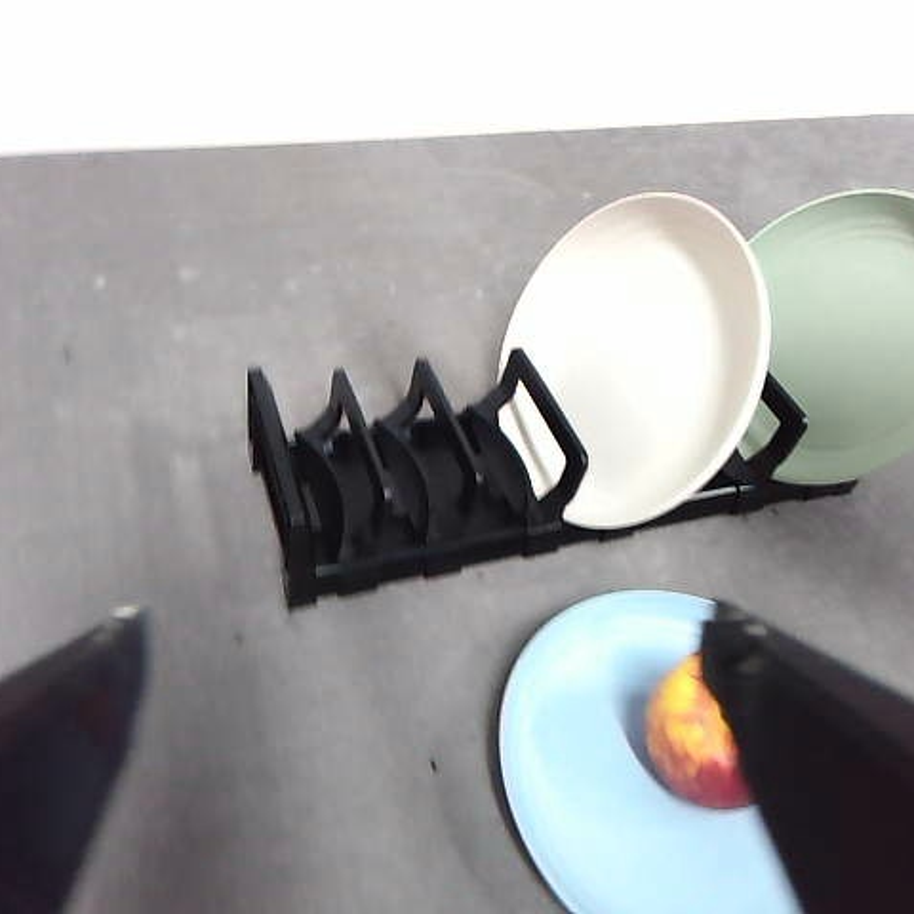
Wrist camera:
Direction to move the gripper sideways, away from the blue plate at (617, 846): left.
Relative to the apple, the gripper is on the left.
